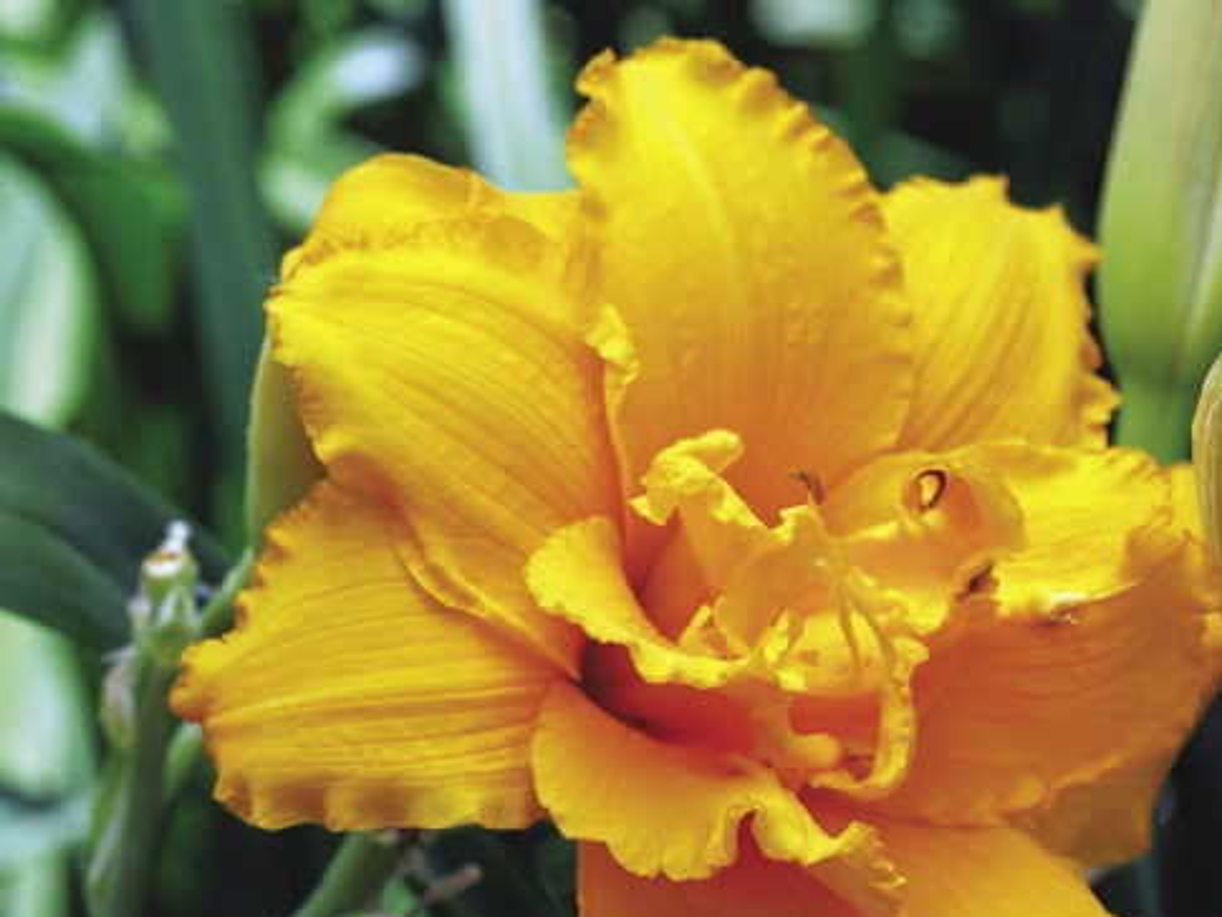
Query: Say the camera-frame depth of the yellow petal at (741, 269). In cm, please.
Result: 25.3 cm
